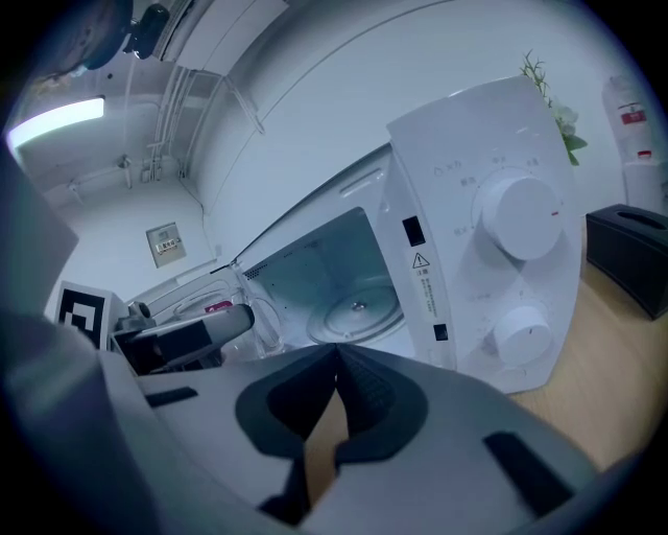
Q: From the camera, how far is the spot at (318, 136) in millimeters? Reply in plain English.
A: The z-distance from the camera to the spot at (318, 136) is 878 mm.
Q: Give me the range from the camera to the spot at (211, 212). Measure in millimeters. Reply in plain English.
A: From the look of it, the spot at (211, 212) is 1886 mm from the camera.
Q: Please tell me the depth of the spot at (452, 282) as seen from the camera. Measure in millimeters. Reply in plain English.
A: In this image, the depth of the spot at (452, 282) is roughly 88 mm.
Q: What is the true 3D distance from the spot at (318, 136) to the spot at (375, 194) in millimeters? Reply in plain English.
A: Taking depth into account, the spot at (318, 136) and the spot at (375, 194) are 1128 mm apart.
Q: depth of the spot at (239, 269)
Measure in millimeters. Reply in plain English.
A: The distance from the camera to the spot at (239, 269) is 294 mm.
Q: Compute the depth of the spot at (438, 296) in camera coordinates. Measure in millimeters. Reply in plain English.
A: The estimated depth of the spot at (438, 296) from the camera is 122 mm.
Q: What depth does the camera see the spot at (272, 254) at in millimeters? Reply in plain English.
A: From the viewpoint of this photo, the spot at (272, 254) is 225 mm away.
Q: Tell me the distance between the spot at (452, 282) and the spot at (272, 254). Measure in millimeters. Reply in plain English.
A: A string stretched from the spot at (452, 282) to the spot at (272, 254) would measure 220 mm.
